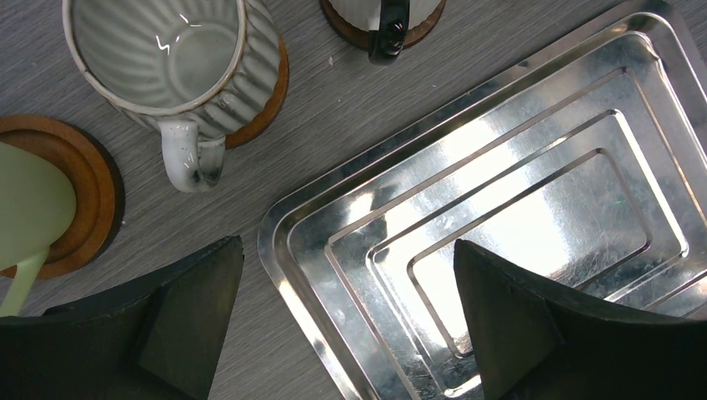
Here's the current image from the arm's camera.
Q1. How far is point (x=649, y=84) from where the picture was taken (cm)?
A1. Point (x=649, y=84) sits about 26.9 centimeters away.

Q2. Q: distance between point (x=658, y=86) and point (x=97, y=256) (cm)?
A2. ~42.8 centimeters

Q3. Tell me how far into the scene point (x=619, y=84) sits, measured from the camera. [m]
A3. Estimated at 0.268 meters.

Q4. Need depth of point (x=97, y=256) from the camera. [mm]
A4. I'd say 248 millimeters.

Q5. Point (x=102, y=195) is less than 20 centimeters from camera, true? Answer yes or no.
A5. No.

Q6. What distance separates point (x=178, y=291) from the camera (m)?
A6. Point (x=178, y=291) sits about 0.095 meters away.

